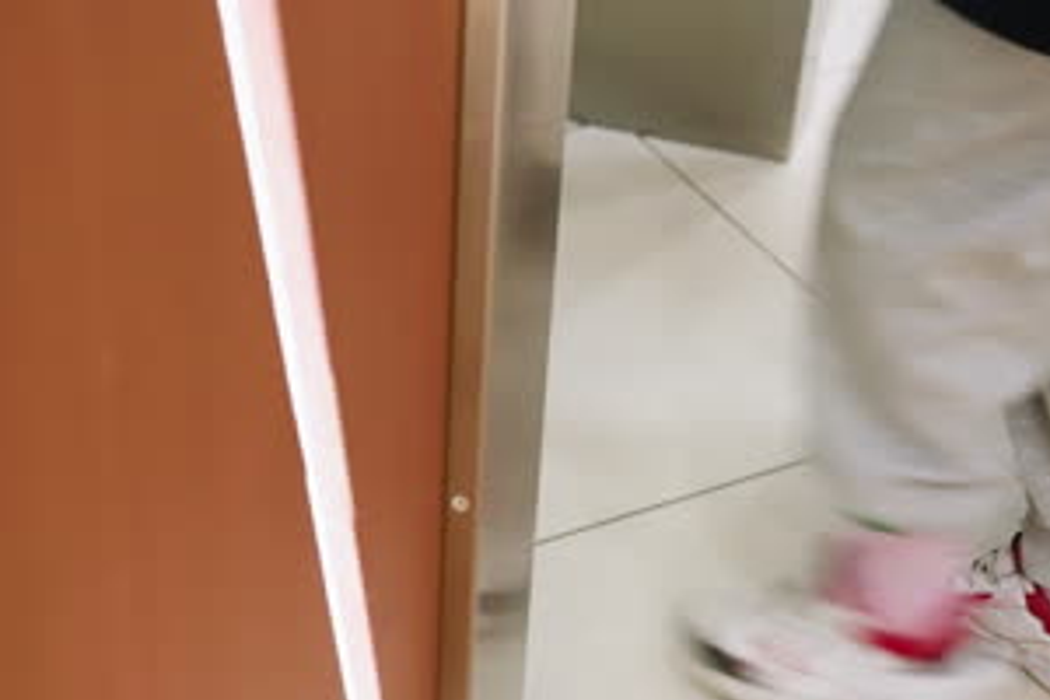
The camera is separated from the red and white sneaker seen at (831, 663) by 1.81 m.
